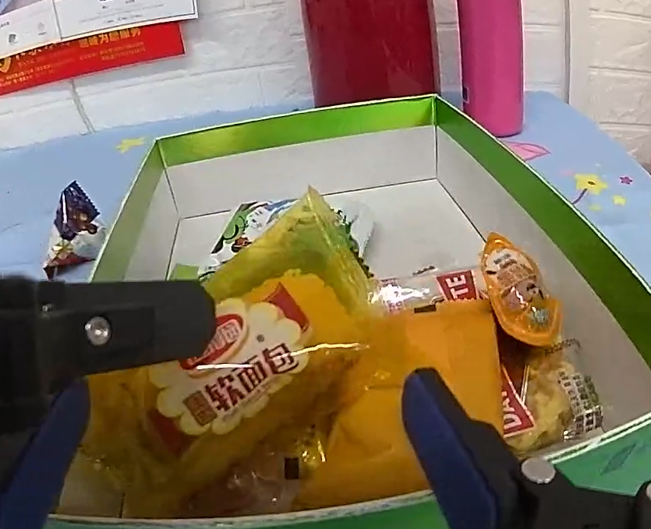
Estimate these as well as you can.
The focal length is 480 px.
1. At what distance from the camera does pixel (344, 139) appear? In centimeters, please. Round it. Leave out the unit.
34
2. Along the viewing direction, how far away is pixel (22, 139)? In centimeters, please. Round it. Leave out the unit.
62
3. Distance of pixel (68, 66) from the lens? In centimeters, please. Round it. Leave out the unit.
54
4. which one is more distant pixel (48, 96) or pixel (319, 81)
pixel (48, 96)
